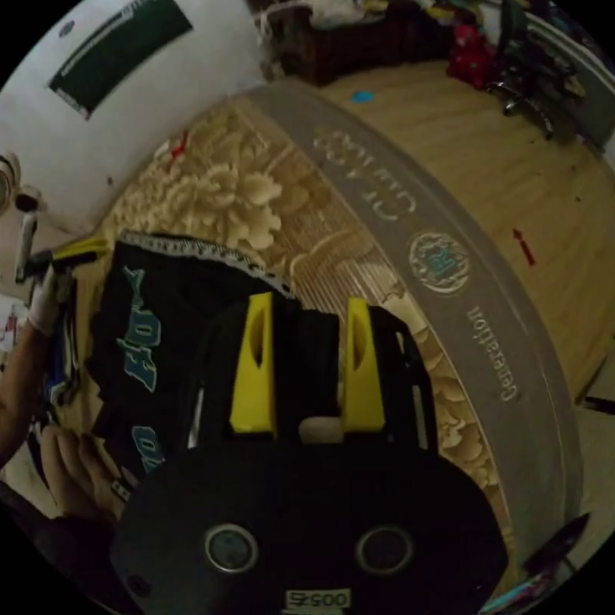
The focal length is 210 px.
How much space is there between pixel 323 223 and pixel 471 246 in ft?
0.628

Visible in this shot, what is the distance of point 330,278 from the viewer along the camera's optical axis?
0.791 feet

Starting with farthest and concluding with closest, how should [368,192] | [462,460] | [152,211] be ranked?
1. [152,211]
2. [368,192]
3. [462,460]

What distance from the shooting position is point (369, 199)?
24.9 centimetres

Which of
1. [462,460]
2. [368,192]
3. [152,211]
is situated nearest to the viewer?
[462,460]

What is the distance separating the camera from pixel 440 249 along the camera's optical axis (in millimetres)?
218

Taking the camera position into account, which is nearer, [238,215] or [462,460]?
[462,460]

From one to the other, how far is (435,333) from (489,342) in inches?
2.82

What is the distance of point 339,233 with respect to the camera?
0.811ft

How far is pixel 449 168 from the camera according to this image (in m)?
0.244

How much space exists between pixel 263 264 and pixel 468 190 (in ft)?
1.040

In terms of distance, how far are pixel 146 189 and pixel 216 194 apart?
299mm

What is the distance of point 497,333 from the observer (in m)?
0.184

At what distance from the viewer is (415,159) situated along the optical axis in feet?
0.842

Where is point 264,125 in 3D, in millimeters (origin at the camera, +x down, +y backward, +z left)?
(-362, -331, 90)

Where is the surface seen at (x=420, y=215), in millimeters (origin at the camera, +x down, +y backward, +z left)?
(-116, -232, -142)

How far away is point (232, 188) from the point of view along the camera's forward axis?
314 millimetres

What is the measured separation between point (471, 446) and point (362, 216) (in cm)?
30.3

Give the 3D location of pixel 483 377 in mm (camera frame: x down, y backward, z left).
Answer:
(77, -178, -192)

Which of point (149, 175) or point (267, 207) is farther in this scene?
point (149, 175)

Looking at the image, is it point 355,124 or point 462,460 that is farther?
point 355,124

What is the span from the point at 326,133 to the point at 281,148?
3.30 inches

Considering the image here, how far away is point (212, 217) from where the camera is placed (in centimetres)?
31.4
